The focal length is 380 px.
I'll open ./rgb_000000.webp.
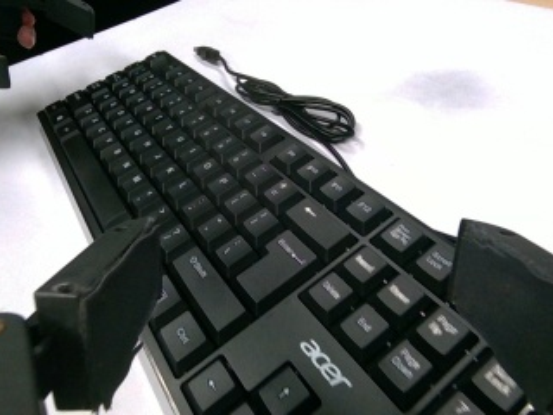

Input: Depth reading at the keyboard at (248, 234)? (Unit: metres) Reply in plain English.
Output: Roughly 0.183 m from the viewpoint.
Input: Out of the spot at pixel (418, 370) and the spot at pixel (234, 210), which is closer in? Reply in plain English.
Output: Should be the spot at pixel (418, 370).
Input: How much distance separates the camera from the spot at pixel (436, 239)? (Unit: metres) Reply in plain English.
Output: I'd estimate 0.163 m.
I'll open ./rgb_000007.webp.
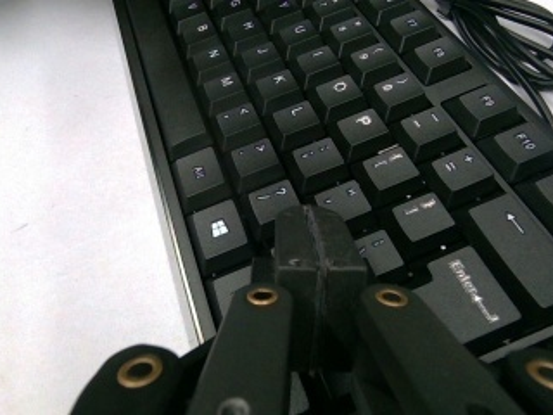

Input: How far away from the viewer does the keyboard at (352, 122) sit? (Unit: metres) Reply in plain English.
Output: Around 0.131 m.
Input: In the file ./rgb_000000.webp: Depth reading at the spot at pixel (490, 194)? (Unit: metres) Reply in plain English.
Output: It's 0.198 m away.
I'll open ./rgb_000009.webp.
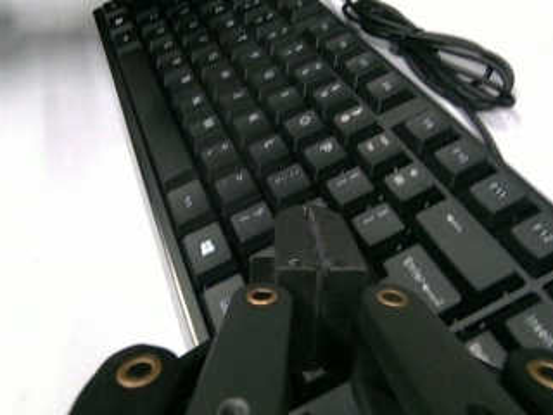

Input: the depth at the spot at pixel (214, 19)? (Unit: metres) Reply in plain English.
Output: About 0.223 m from the camera.
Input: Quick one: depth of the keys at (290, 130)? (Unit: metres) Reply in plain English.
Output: It's about 0.162 m away.
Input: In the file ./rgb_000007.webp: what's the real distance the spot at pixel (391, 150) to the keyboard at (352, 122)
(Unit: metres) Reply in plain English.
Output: My estimate is 0.018 m.
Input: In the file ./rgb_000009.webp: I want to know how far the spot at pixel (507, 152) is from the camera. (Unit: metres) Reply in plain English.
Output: The camera is 0.165 m from the spot at pixel (507, 152).
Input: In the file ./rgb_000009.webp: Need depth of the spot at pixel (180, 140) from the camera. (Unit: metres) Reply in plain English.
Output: The depth is 0.172 m.
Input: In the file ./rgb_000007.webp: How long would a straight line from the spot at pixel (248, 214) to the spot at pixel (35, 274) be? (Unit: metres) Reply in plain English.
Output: It comes to 0.086 m.
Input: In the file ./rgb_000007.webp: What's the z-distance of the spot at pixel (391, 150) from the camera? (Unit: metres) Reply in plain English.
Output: I'd estimate 0.123 m.
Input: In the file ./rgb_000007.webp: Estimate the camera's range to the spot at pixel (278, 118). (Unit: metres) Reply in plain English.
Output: It's about 0.136 m away.
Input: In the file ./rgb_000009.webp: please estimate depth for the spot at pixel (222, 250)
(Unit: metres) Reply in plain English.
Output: It's 0.137 m away.
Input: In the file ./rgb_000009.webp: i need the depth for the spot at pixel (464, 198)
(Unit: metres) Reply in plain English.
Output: Roughly 0.134 m.
